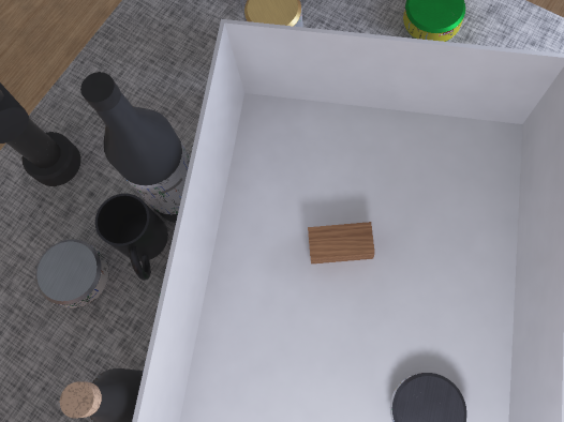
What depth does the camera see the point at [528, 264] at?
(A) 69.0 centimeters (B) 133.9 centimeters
A
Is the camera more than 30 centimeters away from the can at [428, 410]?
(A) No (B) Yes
B
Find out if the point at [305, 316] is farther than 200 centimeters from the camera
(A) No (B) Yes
A
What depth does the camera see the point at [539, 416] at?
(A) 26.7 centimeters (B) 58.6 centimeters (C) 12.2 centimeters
B
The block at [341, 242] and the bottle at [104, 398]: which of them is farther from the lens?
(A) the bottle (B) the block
B
